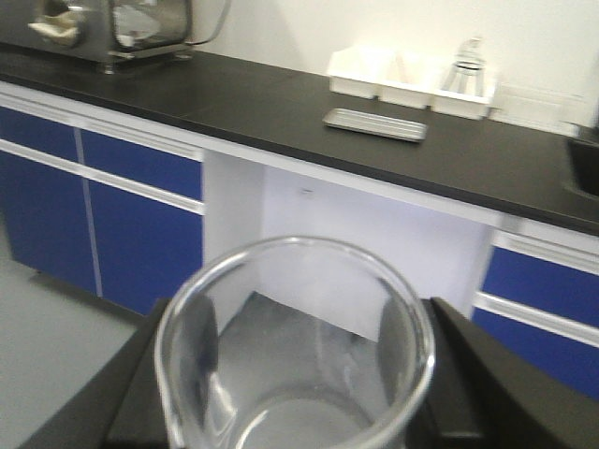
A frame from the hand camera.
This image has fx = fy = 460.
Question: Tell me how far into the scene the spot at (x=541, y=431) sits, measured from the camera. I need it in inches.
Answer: Depth: 2.6 inches.

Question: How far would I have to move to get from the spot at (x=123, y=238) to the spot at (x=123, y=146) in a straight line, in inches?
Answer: 11.2 inches

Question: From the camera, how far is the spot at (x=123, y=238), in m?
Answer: Roughly 1.320 meters from the viewpoint.

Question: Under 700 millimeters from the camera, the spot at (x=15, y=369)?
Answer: no

